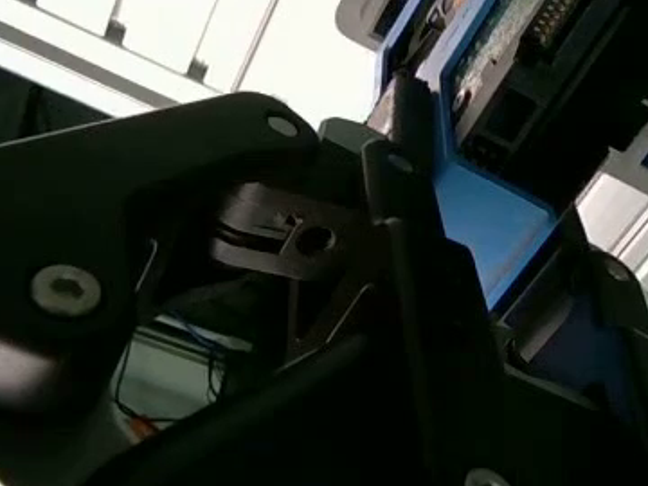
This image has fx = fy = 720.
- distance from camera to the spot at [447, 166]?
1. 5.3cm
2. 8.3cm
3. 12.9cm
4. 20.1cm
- 3
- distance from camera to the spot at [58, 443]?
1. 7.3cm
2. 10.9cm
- 1
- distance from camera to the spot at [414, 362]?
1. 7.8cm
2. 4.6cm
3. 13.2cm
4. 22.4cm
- 1
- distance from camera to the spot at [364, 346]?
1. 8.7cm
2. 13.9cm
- 1
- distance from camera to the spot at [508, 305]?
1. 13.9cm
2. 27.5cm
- 1
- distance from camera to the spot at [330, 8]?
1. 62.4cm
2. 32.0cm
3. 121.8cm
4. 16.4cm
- 2
